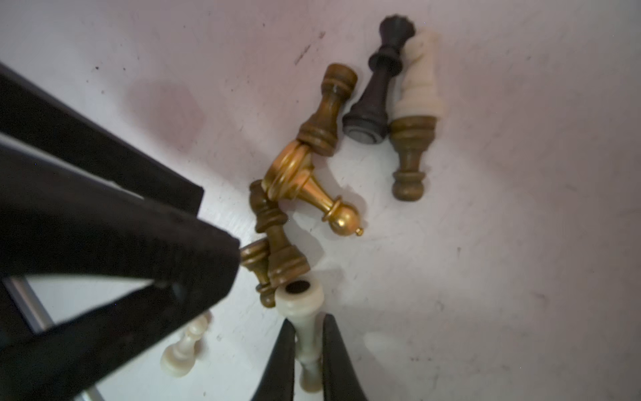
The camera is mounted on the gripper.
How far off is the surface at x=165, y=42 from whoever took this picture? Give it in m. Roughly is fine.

~0.12 metres

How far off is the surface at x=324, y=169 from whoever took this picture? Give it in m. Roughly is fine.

~0.10 metres

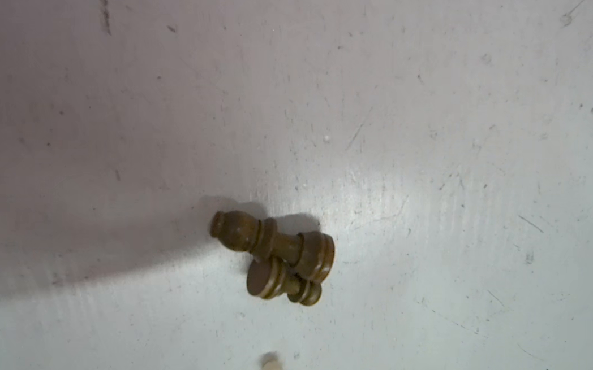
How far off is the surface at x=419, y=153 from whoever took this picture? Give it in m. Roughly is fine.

~0.15 metres

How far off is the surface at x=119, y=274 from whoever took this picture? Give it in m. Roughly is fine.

~0.13 metres

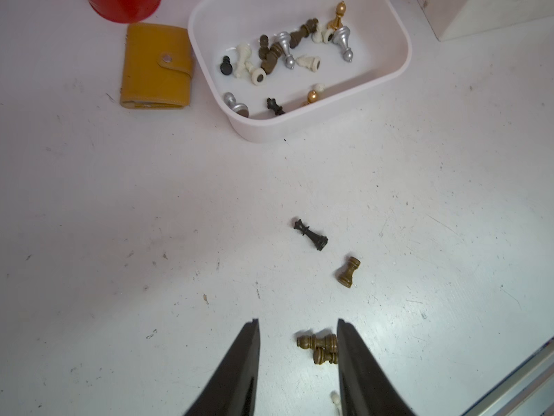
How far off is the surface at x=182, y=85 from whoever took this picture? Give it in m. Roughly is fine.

~0.30 metres

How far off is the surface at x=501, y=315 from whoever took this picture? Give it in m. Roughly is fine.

~0.27 metres

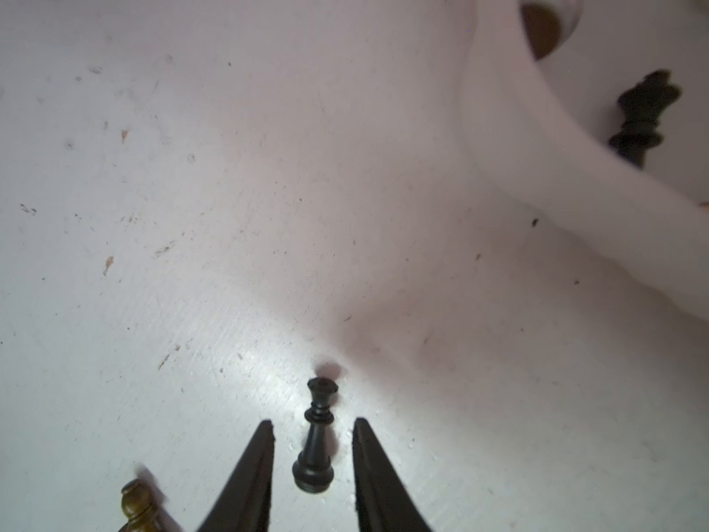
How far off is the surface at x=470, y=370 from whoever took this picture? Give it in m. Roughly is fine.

~0.13 metres

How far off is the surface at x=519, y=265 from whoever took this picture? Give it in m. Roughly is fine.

~0.13 metres

